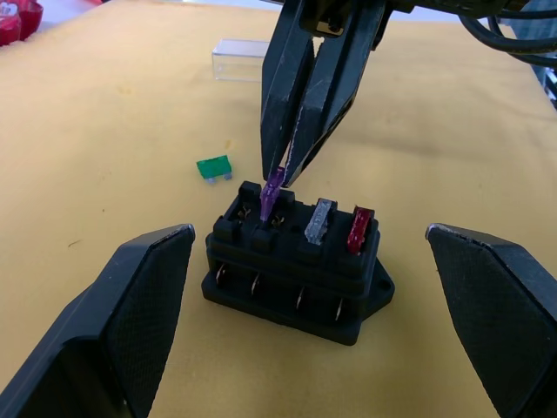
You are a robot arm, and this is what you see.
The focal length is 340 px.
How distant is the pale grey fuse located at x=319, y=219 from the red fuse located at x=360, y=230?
0.015 m.
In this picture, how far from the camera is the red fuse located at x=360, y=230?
0.122 m.
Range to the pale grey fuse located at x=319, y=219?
0.126 m.
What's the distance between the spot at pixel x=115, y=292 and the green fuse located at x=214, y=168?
0.144 m.
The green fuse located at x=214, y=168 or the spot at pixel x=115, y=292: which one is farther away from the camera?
The green fuse located at x=214, y=168.
